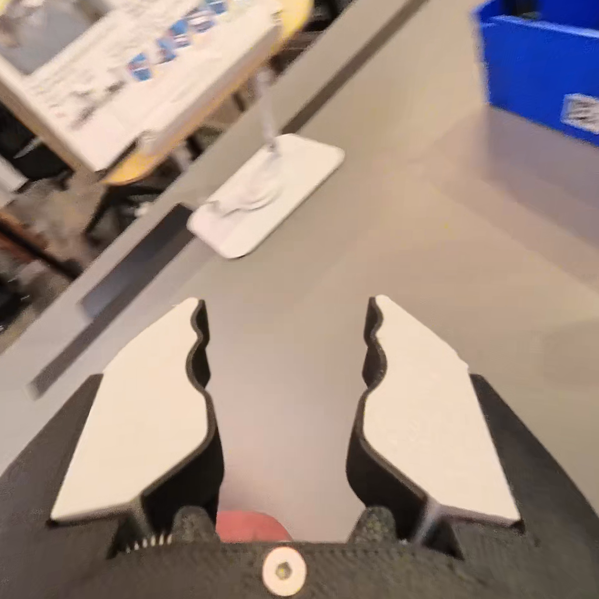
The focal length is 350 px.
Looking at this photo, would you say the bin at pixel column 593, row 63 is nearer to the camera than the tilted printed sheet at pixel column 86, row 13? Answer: Yes
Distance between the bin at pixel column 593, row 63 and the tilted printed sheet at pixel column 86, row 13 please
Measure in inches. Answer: About 19.0 in
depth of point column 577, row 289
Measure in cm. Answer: About 30.3 cm
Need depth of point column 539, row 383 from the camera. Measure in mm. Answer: About 273 mm
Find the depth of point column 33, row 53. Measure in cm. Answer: About 37.1 cm
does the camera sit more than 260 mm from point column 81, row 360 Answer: Yes
